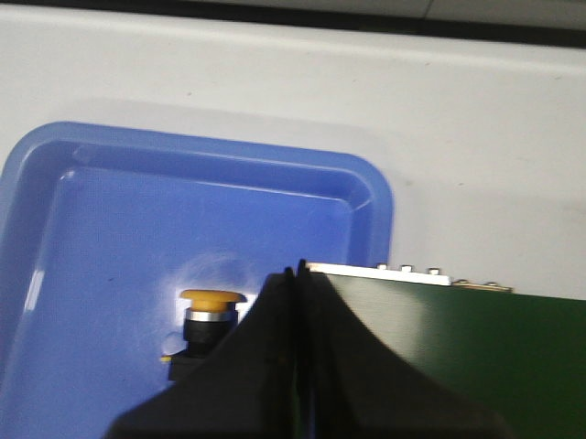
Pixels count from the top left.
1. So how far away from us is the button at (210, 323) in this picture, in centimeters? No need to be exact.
Roughly 27 cm from the viewpoint.
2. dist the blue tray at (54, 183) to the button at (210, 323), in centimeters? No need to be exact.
approx 16 cm
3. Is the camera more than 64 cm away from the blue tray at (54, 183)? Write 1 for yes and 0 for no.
0
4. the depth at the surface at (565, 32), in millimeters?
Around 347 mm.
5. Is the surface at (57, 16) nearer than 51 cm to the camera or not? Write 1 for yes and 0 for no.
1
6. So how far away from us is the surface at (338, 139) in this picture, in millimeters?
Depth: 330 mm.
